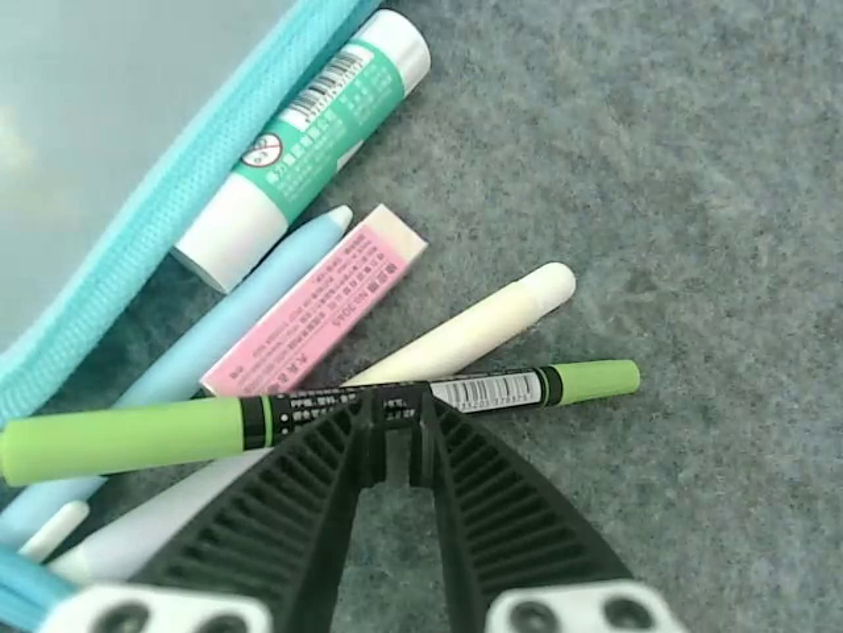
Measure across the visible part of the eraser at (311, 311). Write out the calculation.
Real span ≈ 1.6 cm
Endpoints: (291, 291), (340, 340)
Span in the image = √((340 - 291)² + (340 - 291)²) = 69 px
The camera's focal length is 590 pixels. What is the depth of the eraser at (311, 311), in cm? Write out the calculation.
Depth = focal length · real span / span in the image = 590 · 1.6 / 69 = 13.7 cm
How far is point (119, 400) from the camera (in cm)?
13.2
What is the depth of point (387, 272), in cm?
14.5
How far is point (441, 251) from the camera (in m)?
0.16
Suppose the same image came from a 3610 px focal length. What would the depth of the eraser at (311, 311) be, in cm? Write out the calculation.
Depth = focal length · real span / span in the image = 3610 · 1.6 / 69 = 83.7 cm
